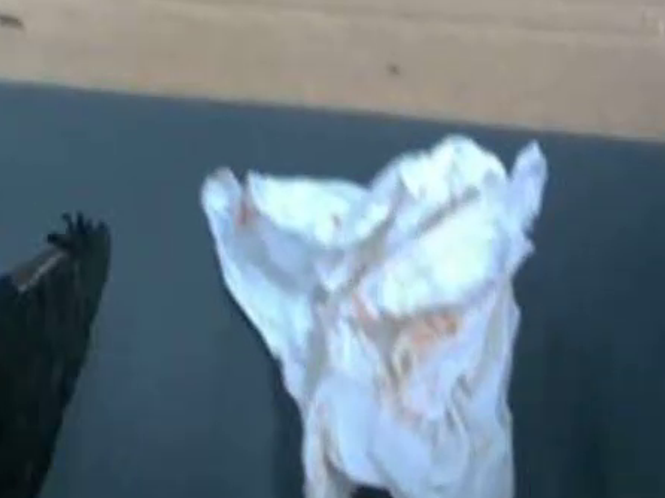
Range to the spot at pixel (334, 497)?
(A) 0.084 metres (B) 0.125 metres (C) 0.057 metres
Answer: B
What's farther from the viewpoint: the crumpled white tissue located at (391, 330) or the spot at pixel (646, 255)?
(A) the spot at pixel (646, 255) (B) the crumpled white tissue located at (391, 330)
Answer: A
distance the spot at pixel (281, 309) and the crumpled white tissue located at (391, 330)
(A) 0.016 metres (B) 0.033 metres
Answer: B
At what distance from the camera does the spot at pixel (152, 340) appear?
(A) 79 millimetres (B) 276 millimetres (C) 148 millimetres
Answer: C
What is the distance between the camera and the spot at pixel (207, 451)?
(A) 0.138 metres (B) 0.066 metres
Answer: A
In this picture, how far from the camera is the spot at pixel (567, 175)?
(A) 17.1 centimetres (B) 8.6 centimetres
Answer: A
